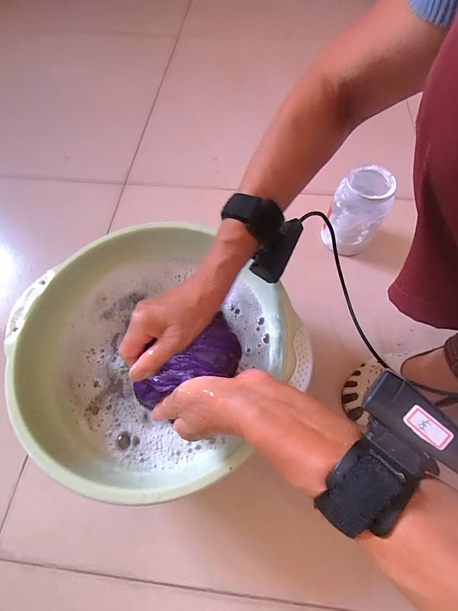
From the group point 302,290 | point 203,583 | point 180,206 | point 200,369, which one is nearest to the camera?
point 200,369

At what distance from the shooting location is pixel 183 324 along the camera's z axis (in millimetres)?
265

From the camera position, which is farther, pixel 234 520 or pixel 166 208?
pixel 166 208

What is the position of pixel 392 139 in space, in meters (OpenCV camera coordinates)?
(0.272, -0.276, 0.500)

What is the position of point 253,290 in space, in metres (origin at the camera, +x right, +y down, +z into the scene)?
(0.033, -0.020, 0.403)

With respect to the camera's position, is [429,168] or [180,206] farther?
[180,206]

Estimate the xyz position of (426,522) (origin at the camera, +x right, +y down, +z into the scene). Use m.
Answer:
(0.100, 0.110, 0.152)

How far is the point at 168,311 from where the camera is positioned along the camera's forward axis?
26.4 centimetres

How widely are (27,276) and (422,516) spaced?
91.9 centimetres

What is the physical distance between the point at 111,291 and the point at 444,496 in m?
0.392

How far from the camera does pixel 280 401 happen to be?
21.1 cm

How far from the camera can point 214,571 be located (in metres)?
0.345

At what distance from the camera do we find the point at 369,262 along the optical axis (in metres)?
0.528

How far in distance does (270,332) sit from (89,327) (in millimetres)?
234

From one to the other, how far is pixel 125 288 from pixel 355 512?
0.355 m

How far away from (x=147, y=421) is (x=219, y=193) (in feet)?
1.492

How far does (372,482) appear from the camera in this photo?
0.529 feet

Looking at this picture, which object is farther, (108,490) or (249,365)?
(249,365)

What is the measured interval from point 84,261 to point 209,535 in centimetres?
37.1

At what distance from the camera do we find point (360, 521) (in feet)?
0.525

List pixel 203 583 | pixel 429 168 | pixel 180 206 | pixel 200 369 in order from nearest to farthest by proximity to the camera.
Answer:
pixel 429 168, pixel 200 369, pixel 203 583, pixel 180 206

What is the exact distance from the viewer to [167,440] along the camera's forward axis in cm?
34.2

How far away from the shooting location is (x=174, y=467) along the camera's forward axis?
32.7 centimetres
